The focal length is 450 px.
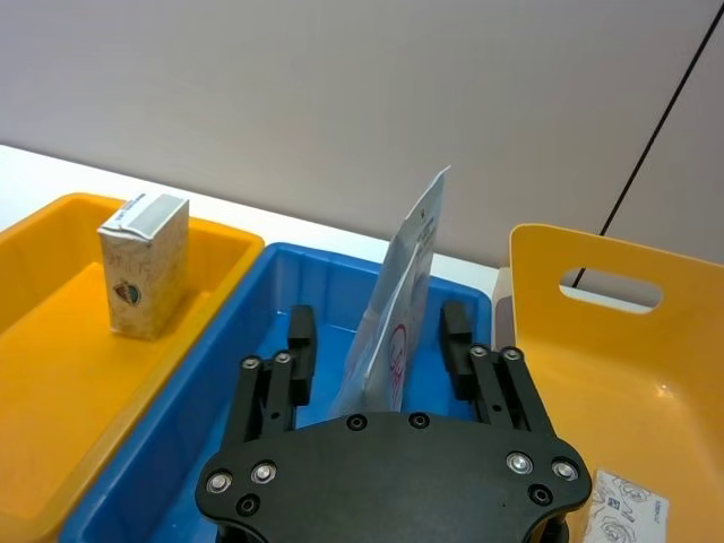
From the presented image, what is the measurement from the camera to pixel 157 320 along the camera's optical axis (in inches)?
12.88

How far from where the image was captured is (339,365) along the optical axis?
349 millimetres

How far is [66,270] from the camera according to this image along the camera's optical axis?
0.352 m

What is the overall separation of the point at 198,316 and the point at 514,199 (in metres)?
0.322

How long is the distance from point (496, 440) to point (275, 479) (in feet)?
0.177

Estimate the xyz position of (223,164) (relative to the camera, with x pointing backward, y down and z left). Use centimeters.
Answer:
(-50.1, -11.9, 15.9)

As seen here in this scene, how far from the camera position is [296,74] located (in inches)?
16.64

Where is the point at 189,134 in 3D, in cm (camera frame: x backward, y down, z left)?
(-48.7, -15.0, 19.2)

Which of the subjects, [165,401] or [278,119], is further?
[278,119]

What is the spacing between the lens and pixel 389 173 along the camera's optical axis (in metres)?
0.461

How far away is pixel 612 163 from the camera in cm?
40.5

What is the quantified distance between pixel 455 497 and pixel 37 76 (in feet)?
1.986

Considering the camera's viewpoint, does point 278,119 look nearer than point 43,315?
No

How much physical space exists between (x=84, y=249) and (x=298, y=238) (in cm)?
20.0

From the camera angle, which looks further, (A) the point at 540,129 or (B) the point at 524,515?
(A) the point at 540,129

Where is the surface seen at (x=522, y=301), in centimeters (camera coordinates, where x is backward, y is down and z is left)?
(-36.2, 2.6, -12.9)

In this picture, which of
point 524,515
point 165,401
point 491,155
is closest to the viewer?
point 524,515

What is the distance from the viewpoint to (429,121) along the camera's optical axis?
0.420m

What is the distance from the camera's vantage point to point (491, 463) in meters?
0.103

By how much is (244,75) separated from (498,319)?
334 millimetres

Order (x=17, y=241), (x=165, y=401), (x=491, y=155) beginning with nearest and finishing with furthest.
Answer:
(x=165, y=401)
(x=17, y=241)
(x=491, y=155)

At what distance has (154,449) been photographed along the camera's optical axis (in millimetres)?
216

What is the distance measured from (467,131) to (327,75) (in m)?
0.142
